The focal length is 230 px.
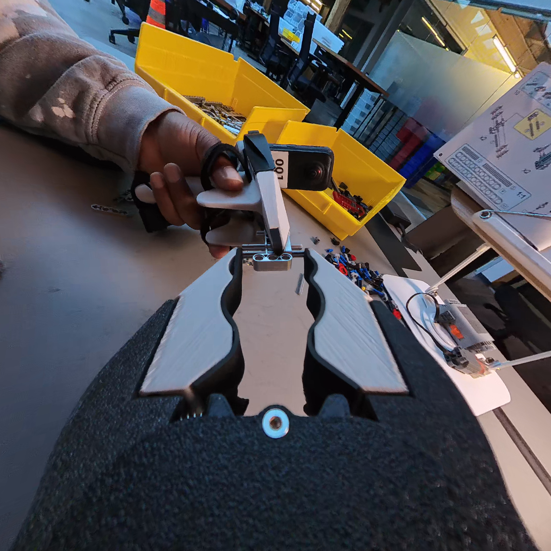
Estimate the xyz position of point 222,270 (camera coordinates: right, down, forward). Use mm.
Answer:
(-26, -2, 112)

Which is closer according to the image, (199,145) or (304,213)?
(199,145)

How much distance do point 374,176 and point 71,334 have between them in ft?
2.13

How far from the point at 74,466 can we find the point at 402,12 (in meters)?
7.15

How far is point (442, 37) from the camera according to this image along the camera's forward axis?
3.94 metres

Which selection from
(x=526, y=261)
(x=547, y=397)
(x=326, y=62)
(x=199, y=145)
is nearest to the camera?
(x=199, y=145)

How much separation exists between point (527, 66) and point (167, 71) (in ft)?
17.65

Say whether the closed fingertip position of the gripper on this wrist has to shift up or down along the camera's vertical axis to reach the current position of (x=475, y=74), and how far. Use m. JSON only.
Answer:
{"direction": "up", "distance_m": 2.975}

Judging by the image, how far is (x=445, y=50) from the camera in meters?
3.78

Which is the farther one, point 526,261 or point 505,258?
point 505,258

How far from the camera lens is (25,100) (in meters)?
0.21

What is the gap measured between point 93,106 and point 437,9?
255.62 inches

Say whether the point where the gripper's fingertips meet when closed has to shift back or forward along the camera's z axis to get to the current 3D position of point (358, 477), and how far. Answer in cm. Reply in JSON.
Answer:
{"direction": "back", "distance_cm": 10.9}

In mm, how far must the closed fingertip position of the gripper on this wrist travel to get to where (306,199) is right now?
290

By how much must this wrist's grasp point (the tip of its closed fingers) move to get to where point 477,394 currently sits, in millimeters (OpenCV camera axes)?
(282, 180, 169)

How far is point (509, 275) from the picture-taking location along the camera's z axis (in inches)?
117.74

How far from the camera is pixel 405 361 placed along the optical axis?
0.07m

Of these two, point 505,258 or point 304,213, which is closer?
point 505,258

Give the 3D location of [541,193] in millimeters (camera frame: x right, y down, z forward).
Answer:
(301, -92, 262)

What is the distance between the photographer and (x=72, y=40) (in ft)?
0.68

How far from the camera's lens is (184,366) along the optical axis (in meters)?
0.07

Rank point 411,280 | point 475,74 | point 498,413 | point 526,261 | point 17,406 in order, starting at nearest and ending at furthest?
point 17,406
point 526,261
point 498,413
point 411,280
point 475,74

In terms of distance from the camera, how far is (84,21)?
7.224 ft

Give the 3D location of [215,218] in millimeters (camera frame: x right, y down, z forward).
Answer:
(-53, -51, 207)

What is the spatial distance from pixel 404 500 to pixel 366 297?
0.07 m

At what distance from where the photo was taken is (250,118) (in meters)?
0.35

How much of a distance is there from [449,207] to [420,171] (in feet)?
10.56
